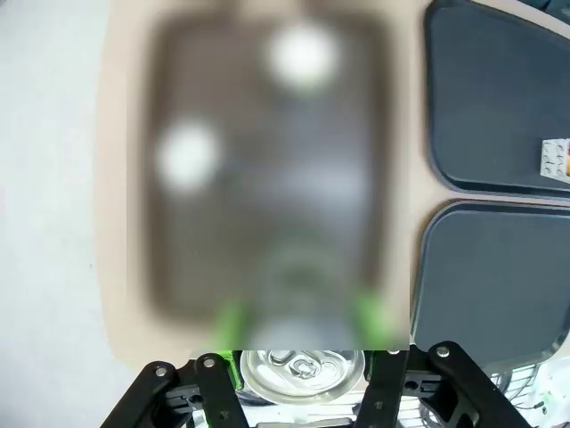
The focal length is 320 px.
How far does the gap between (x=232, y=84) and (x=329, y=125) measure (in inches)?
4.85

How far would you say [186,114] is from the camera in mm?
358

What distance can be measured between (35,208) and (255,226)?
13.78 inches

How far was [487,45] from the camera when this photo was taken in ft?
1.074

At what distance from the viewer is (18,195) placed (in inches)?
15.50

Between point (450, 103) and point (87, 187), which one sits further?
point (87, 187)

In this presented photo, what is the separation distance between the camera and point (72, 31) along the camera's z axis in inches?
13.59

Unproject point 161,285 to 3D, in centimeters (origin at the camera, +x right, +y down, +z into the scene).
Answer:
(-15.8, 8.7, 39.0)

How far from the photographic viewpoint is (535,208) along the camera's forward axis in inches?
14.12

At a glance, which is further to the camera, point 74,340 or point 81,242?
point 74,340

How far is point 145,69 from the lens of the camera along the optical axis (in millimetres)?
351

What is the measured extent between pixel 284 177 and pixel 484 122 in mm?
267

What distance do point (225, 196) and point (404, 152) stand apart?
8.52 inches

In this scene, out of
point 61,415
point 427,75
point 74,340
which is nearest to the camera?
point 427,75

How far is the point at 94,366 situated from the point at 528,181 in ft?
2.507

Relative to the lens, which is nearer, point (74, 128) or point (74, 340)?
point (74, 128)

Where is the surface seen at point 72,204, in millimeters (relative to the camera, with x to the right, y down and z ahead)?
(-296, -19, 384)

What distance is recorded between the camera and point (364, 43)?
33.7cm

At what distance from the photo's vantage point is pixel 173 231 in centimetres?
38.0

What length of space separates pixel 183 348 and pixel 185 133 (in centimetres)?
28.5

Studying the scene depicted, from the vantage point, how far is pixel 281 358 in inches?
4.62

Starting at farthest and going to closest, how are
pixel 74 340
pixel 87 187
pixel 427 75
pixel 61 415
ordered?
pixel 61 415 > pixel 74 340 > pixel 87 187 > pixel 427 75

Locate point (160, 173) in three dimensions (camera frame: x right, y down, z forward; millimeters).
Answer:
(-149, -54, 369)
